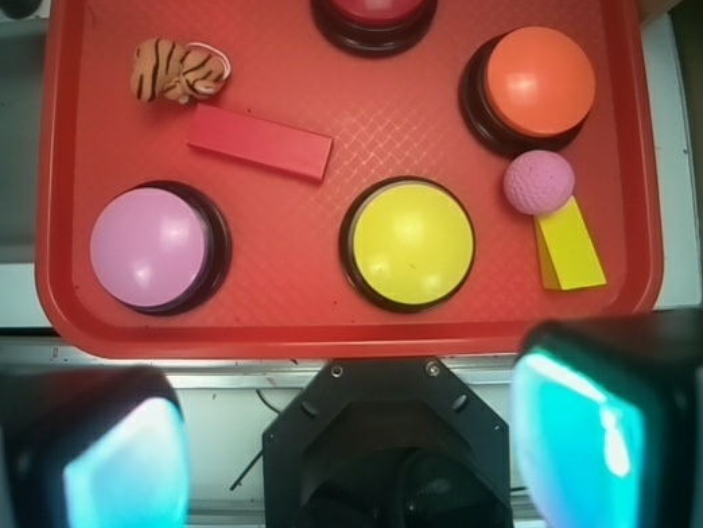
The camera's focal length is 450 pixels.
How far is the button at 151,248 located from the ball at 538,183 (inches)? Format: JSON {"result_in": 9.1}
How wide do my fingers need to spread to hold the ball at 538,183 (inches)? Format: JSON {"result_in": 1.6}
